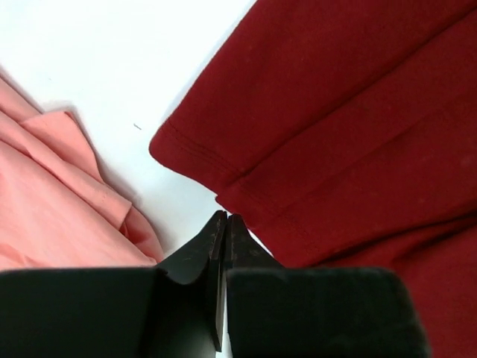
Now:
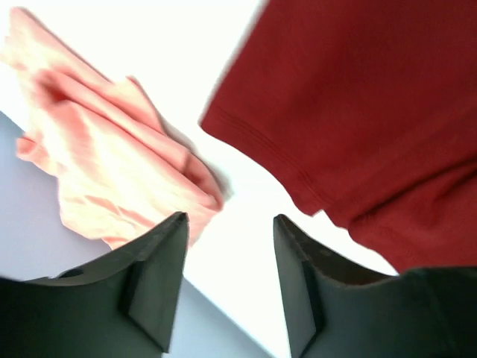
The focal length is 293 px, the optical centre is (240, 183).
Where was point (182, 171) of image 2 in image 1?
[119, 227]
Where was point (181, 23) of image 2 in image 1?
[143, 64]
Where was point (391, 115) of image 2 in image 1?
[365, 203]
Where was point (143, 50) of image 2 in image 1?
[89, 83]
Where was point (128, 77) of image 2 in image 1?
[63, 110]
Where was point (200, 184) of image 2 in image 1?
[139, 244]
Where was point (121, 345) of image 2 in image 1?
on the gripper
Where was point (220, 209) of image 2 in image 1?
hidden
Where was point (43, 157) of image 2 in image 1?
out of view
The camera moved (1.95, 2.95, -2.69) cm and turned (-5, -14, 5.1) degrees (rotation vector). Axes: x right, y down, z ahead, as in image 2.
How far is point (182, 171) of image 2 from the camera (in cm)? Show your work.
In image 1: (119, 227)
Lens distortion: small
With the camera's turn undone = (119, 227) rotated by (5, 14, -5.1) degrees = (200, 206)
Disparity in y = 206 - 171 = 35 px
Pixels from centre = 206 - 183 = 23 px
Depth = (focal length * move down - pixels from centre * move ahead) / disparity = (293 * 2.95 - 23 * (-2.69)) / 35 = (864.35 - (-61.87)) / 35 = 926.22 / 35 = 26.5 cm
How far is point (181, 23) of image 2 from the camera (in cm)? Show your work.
In image 1: (143, 64)
Lens distortion: small
With the camera's turn undone = (143, 64) rotated by (5, 14, -5.1) degrees = (205, 46)
Disparity in x = 205 - 181 = 24 px
Pixels from centre = 205 - 240 = -35 px
Depth = (focal length * move right - pixels from centre * move ahead) / disparity = (293 * 1.95 - (-35) * (-2.69)) / 24 = (571.35 - 94.15) / 24 = 477.2 / 24 = 19.9 cm
